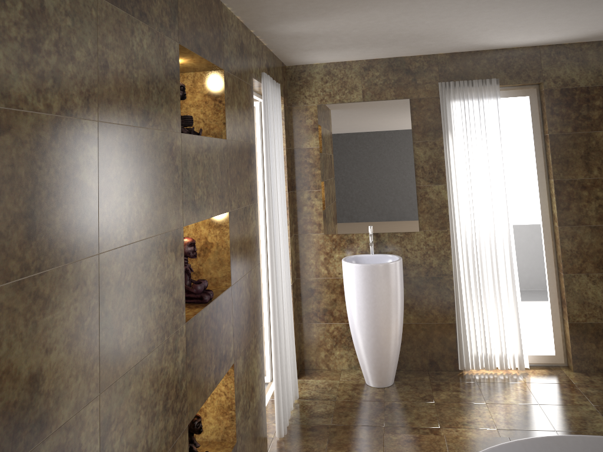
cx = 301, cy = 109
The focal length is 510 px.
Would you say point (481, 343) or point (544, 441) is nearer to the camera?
point (544, 441)

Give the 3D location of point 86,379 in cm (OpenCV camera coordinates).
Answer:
(-54, 68, 127)

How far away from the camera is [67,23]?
1.29m

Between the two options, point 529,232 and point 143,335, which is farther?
point 529,232

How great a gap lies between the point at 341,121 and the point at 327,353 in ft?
6.15

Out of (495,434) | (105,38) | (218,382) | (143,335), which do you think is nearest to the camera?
(105,38)

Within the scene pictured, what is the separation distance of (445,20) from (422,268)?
2014mm

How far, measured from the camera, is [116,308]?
144 centimetres

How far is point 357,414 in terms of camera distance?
3.33m

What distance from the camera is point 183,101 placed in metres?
2.61

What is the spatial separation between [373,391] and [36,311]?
10.5ft

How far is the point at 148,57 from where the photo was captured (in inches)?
68.6

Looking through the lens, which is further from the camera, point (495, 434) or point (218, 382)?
point (495, 434)

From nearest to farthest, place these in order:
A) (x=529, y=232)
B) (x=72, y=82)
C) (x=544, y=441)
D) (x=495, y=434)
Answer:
(x=72, y=82)
(x=544, y=441)
(x=495, y=434)
(x=529, y=232)

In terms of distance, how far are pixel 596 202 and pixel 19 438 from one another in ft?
13.2

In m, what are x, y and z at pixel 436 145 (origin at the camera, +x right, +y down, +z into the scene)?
(1.10, 0.29, 4.13)

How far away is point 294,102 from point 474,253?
188cm

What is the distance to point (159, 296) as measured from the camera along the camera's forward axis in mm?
1706

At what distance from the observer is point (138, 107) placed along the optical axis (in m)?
1.64

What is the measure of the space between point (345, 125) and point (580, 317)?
90.2 inches

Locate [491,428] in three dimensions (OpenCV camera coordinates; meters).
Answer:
(1.15, 1.93, 3.07)

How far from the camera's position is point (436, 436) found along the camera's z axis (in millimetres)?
2787

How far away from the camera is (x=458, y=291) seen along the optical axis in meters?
3.95
